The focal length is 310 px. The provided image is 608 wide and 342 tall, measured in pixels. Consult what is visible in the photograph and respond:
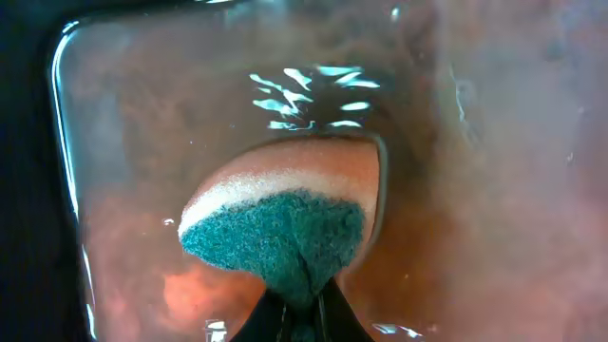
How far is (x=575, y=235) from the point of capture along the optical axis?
0.088 m

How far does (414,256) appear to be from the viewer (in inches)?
3.71

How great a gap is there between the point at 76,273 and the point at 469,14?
0.483 ft

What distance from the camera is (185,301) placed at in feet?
0.329

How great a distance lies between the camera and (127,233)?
10.0cm

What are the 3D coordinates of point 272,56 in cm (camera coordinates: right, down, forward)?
(-0.8, -3.3, 9.0)

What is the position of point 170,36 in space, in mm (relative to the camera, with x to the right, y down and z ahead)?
(-40, -41, 93)

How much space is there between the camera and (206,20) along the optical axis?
0.092m

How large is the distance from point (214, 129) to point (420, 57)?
0.209 feet

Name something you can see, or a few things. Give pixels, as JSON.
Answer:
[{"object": "reddish water", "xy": [304, 95]}]

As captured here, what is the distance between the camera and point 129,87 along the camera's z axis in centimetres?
9.6

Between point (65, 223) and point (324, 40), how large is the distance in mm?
101

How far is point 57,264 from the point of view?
10.0 centimetres

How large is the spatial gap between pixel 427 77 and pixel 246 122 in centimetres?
5.4

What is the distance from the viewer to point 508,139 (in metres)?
0.088
